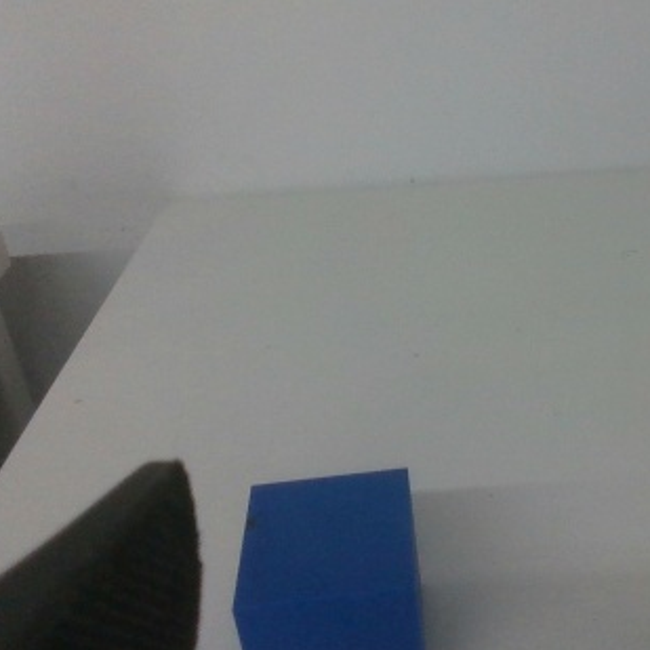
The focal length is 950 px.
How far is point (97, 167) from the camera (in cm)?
65.6
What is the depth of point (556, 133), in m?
0.64
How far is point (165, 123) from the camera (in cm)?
64.0
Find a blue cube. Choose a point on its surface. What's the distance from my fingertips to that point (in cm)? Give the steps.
Where the fingertips would meet: at (489, 524), depth: about 11.9 cm
Blue cube: at (329, 560), depth: about 28.0 cm
Ahead = object depth - fingertip depth = 28.0 - 11.9 = 16.1 cm
Right of the fingertips: about -4.2 cm
Down from the fingertips: about 5.2 cm
Total distance = sqrt(ahead^2 + right^2 + down^2) = sqrt(16.1^2 + (-4.2)^2 + 5.2^2) = 17.4 cm
